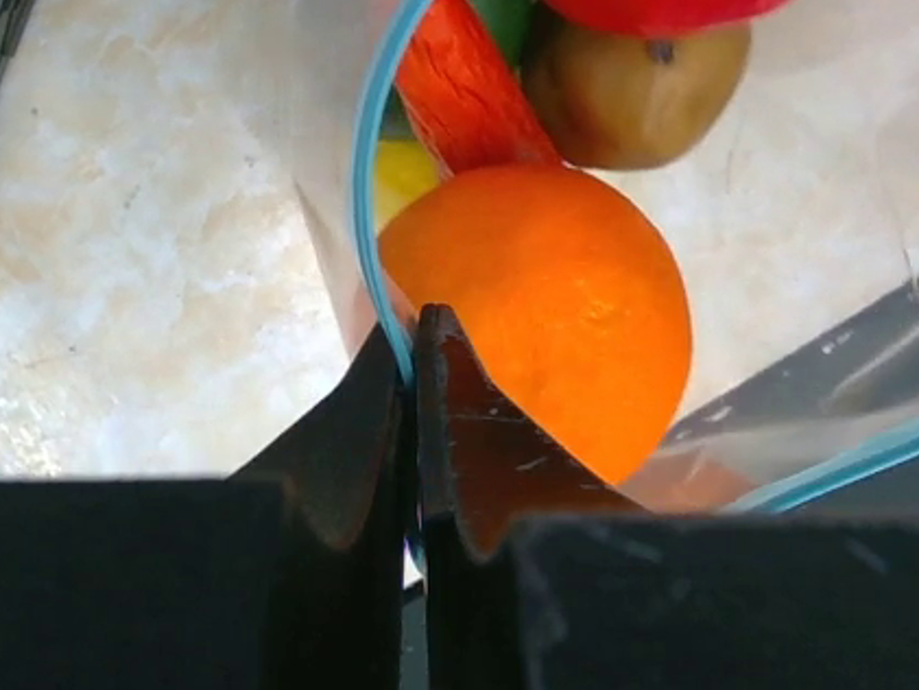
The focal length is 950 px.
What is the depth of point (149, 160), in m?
0.34
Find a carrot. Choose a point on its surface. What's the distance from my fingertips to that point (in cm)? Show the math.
Where the fingertips would meet: at (419, 328), depth ≈ 14.9 cm
Carrot: at (459, 86), depth ≈ 20.4 cm
Ahead = object depth − fingertip depth = 20.4 − 14.9 = 5.5 cm
Right of the fingertips ≈ 0.9 cm
Down from the fingertips ≈ -4.5 cm
Total distance = √(ahead² + right² + down²) = √(5.5² + 0.9² + (-4.5)²) = 7.2 cm
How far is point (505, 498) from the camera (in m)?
0.08
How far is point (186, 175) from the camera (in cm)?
34.9
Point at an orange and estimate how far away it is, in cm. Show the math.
Location: (522, 247)
Edges: (447, 181), (678, 403)
Size in the image = √((678 − 447)² + (403 − 181)²) = 320 px
Actual size ≈ 6.5 cm
Depth = focal length × actual size ÷ size in the image = 950 × 6.5 ÷ 320 = 19.3 cm
